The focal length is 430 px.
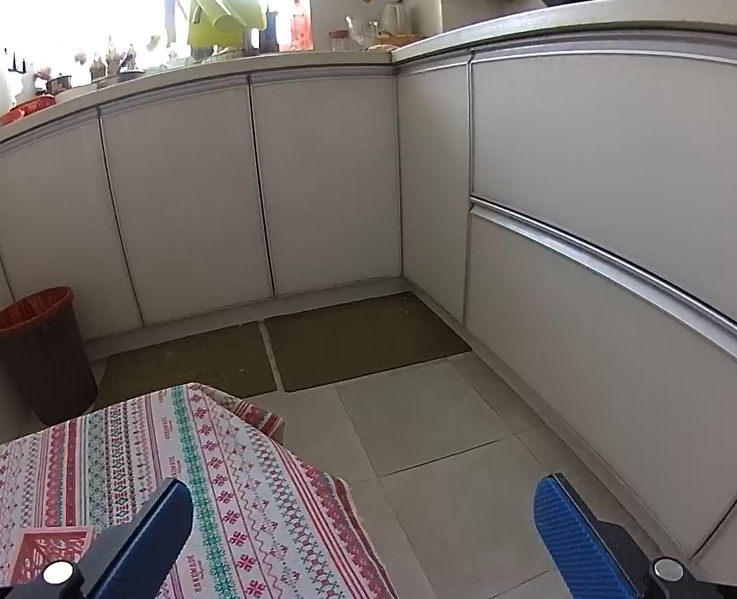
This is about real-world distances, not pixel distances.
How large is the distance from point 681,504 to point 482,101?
2.543ft

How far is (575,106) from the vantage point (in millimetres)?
537

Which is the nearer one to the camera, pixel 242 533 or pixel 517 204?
pixel 242 533

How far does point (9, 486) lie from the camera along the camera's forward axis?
1.160 ft

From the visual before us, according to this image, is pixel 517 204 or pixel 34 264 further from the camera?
pixel 34 264

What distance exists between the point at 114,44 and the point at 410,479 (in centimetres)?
180.0

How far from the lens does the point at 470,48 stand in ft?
2.444

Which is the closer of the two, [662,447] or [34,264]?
[662,447]

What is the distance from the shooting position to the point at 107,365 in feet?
3.569

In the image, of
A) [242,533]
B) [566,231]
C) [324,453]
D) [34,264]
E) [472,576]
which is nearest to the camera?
[242,533]

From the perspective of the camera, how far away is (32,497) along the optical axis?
0.344m

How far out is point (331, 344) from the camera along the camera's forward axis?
1.142m

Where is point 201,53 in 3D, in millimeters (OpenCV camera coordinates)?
(-630, -980, 1364)

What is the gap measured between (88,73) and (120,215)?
2.707ft

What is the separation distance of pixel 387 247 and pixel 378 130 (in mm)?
359

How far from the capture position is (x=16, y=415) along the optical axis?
818 millimetres

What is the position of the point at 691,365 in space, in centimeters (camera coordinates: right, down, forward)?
(40.6, 6.5, 41.7)

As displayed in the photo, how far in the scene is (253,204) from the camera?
43.88 inches

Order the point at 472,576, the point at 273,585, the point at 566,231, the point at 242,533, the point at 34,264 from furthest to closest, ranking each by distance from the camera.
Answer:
the point at 34,264
the point at 566,231
the point at 472,576
the point at 242,533
the point at 273,585

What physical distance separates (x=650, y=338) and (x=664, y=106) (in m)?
0.309

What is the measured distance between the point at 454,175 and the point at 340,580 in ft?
2.782

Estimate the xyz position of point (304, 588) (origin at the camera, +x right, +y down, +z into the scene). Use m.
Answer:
(-0.052, 0.229, 0.282)

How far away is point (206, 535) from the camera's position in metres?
0.330
